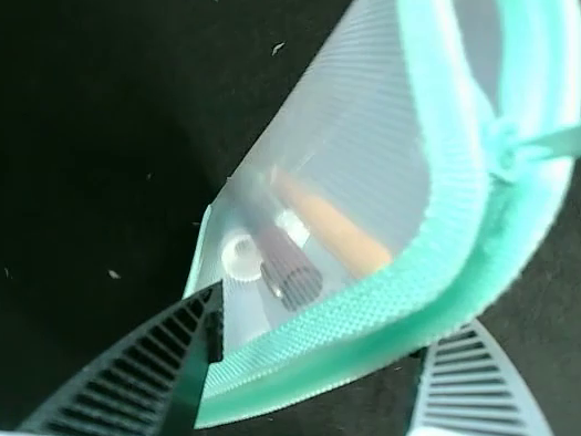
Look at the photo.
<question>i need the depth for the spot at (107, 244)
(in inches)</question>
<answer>I'd estimate 11.5 in.</answer>
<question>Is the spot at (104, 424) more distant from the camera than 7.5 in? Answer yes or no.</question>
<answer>No.</answer>
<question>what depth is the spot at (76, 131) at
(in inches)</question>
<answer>Looks like 11.6 in.</answer>
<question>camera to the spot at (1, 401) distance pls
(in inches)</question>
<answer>It's 10.7 in away.</answer>
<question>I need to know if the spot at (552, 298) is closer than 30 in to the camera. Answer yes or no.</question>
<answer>Yes.</answer>
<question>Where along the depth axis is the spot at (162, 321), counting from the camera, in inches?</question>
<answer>Looks like 4.6 in.</answer>
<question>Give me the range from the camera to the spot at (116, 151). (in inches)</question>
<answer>Roughly 11.7 in from the viewpoint.</answer>
